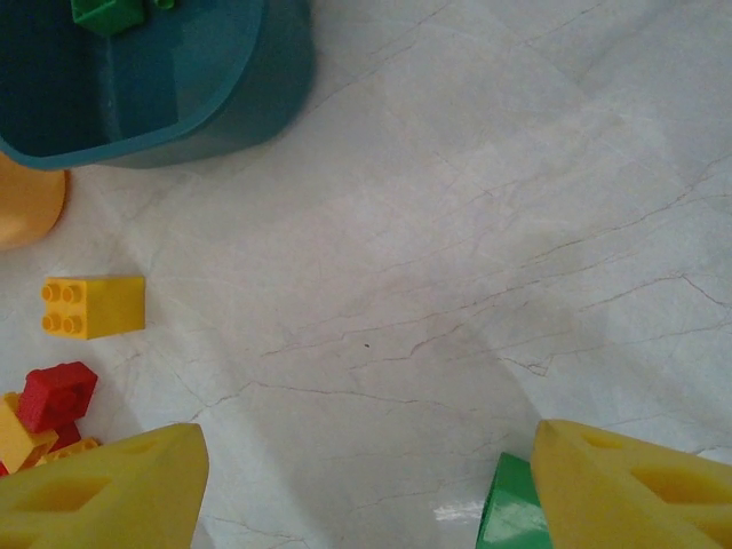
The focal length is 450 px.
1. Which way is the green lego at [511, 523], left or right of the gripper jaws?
Right
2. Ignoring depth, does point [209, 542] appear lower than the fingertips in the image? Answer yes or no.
Yes
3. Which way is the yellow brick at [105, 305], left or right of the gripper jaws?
Left
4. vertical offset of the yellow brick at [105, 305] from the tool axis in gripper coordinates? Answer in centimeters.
Down 4.9 cm
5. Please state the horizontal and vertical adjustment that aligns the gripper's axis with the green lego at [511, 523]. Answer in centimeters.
Right 5.4 cm / down 8.1 cm
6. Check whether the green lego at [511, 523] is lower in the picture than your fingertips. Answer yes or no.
Yes
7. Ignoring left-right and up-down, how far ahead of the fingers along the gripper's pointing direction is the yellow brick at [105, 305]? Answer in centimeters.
14.2 cm
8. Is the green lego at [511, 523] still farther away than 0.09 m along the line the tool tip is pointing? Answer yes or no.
No
